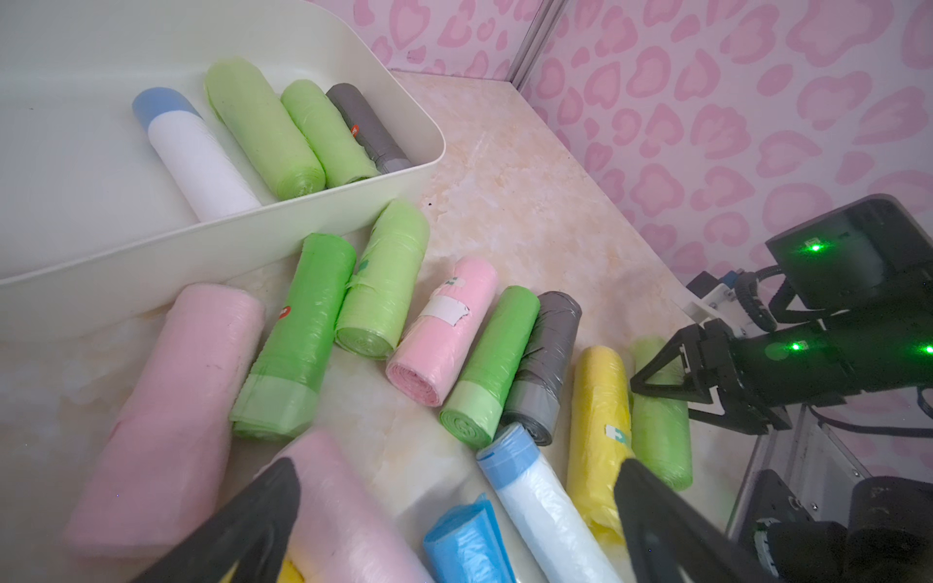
Asked which side of the green roll at pixel [471, 414] the pink roll at pixel [147, 501] is on, which answer would be the truth, left or right?
left

Asked which side of the green roll at pixel [471, 414] the pink roll at pixel [147, 501] is on, which answer would be a lie, right or left?
right

